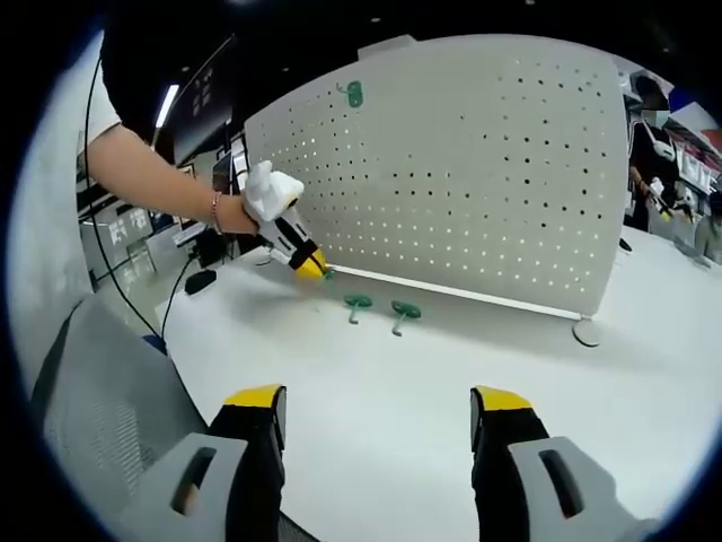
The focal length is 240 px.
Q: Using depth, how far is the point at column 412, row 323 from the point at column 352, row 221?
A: 20.1 centimetres
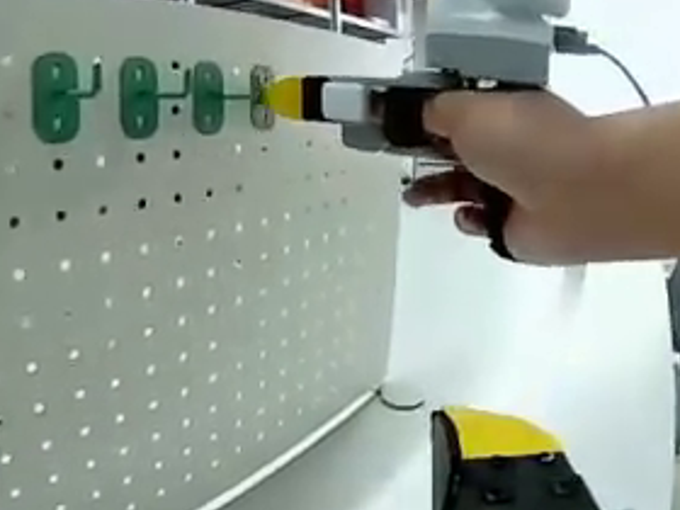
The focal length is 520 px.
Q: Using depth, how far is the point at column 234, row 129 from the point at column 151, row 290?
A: 11.4 centimetres
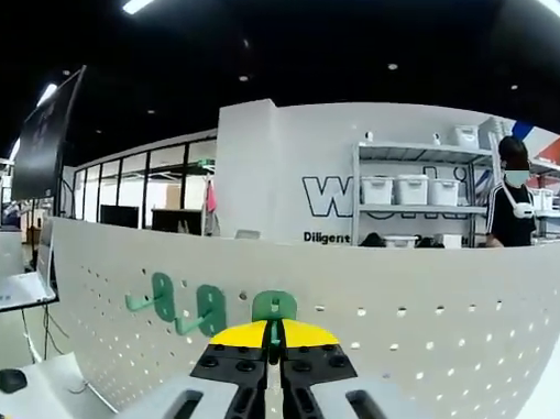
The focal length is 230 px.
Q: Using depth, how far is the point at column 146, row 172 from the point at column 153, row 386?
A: 460.4 centimetres
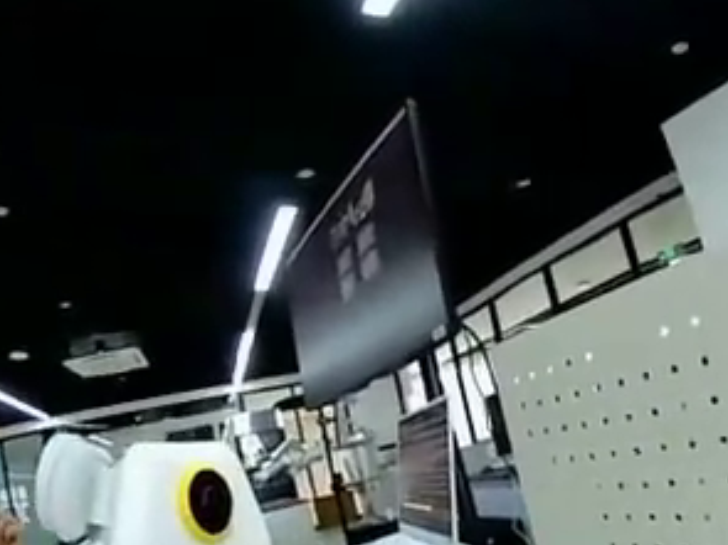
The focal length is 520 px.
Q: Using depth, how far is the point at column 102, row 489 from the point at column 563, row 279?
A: 453.9 centimetres
